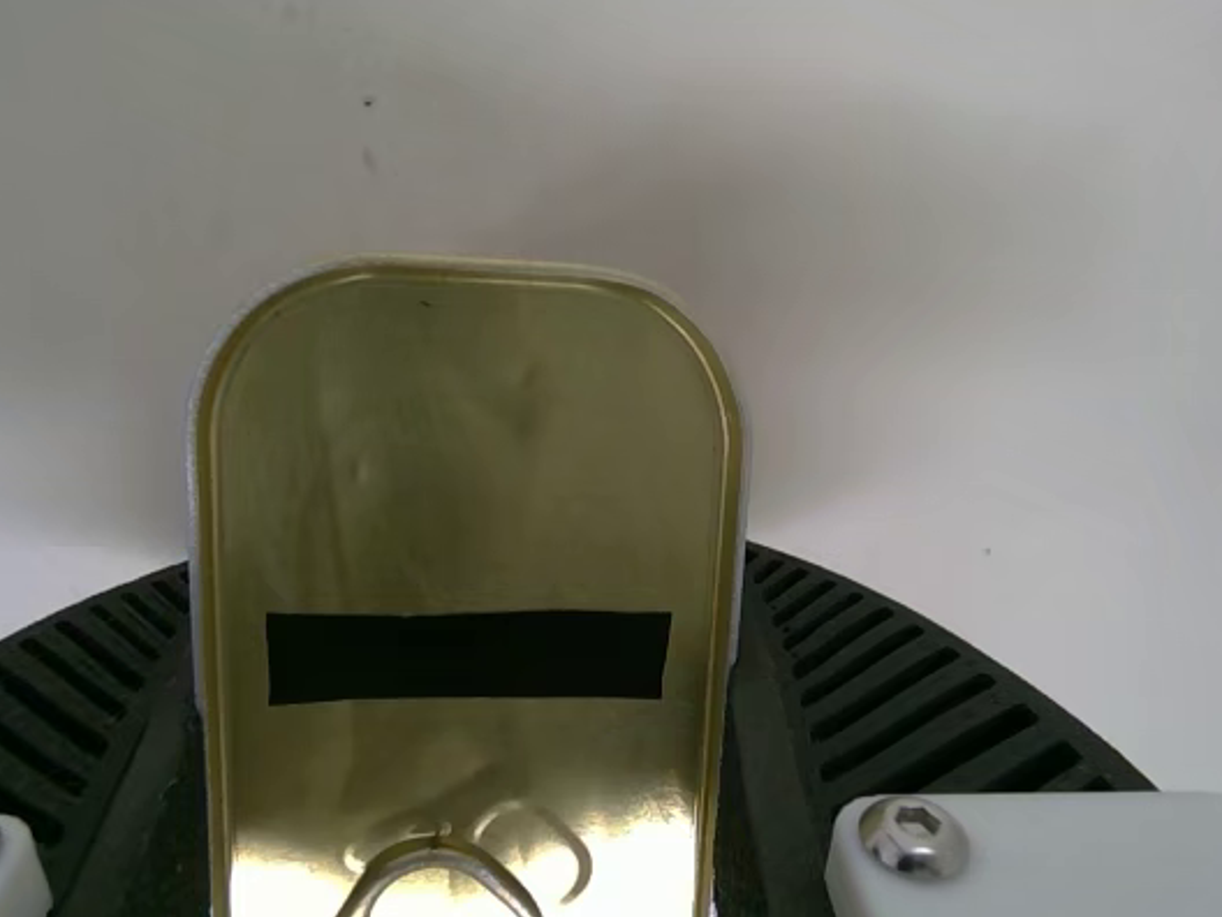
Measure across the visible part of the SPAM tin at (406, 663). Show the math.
Real size ≈ 5.5 cm
Edge pixels: (195, 663), (732, 663)
Size in pixels = 732 - 195 = 537 px
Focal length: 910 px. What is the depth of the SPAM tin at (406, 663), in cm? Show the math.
Distance from the camera = focal length × real size / size in pixels = 910 × 5.5 / 537 = 9.3 cm
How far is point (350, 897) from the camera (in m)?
0.095
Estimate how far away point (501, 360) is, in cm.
9.1
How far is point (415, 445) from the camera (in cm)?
9.1
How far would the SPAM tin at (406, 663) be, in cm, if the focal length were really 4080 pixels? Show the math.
Distance from the camera = focal length × real size / size in pixels = 4080 × 5.5 / 537 = 41.8 cm
